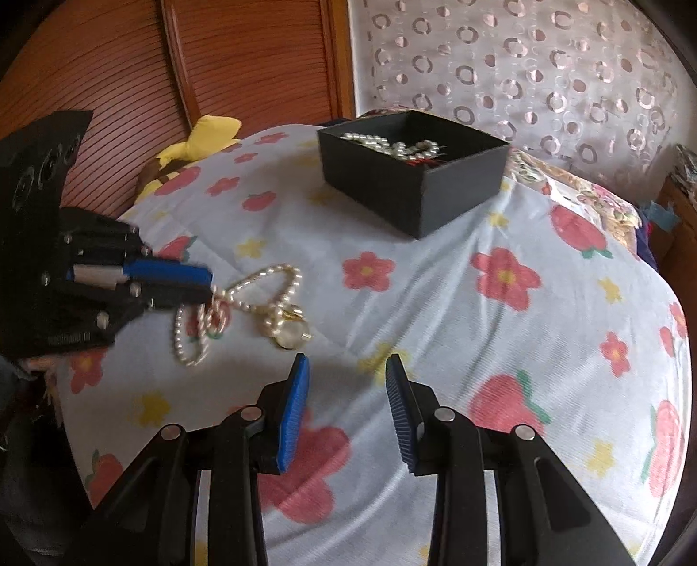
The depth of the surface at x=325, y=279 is 0.175 m.
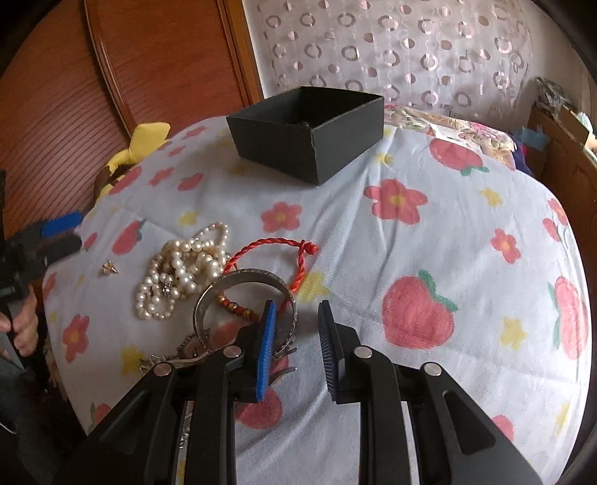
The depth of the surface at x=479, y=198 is 0.166 m.
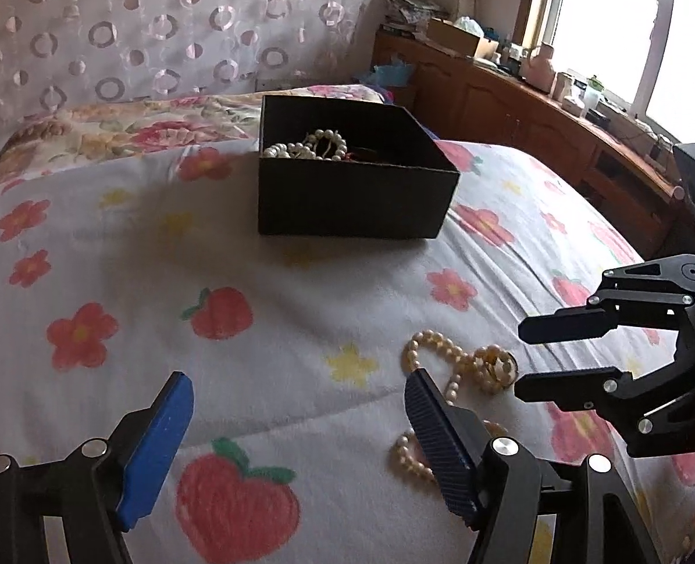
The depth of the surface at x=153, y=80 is 1.474 m.
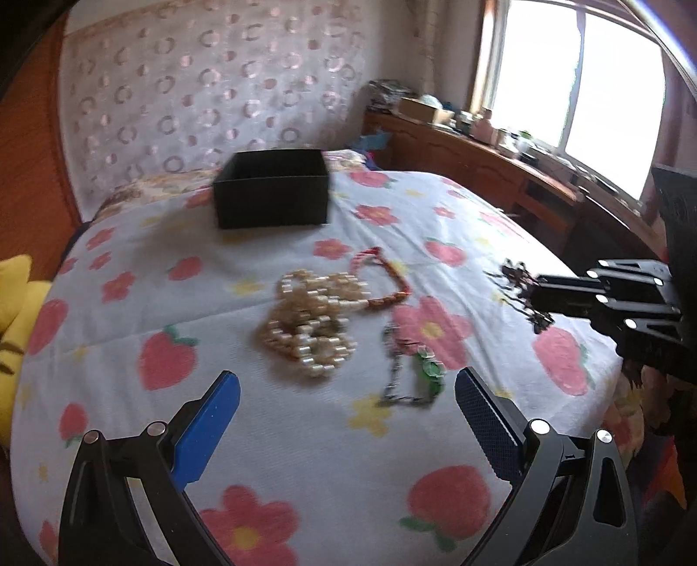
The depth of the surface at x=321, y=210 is 0.274 m.
